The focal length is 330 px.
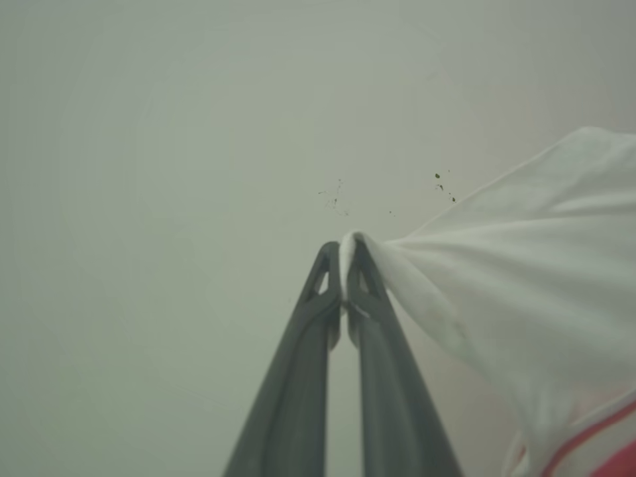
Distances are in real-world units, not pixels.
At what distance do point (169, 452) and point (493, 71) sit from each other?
0.529 m

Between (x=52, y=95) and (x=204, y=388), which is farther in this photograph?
(x=52, y=95)

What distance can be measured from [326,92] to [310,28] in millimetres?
78

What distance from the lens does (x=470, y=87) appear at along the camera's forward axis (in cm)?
33.8

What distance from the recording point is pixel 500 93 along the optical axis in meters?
0.333

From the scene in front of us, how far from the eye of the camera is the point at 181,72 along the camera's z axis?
368 mm

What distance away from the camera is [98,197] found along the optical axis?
0.369 m

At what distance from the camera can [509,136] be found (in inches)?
13.29

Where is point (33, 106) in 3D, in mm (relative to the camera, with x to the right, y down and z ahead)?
(-319, -149, 382)

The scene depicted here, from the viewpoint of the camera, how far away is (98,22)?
1.239 feet

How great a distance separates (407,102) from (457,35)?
0.324ft

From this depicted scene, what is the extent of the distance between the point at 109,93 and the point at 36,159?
0.108 m

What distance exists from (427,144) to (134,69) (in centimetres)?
33.6

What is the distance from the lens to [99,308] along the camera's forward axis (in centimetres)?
36.0

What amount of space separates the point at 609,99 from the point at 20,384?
2.321 ft

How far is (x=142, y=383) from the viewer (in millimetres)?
347

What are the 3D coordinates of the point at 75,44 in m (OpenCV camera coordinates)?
(-0.276, -0.221, 0.379)

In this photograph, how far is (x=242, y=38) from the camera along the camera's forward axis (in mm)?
365

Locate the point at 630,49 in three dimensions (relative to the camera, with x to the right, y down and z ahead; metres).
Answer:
(0.345, -0.210, 0.301)
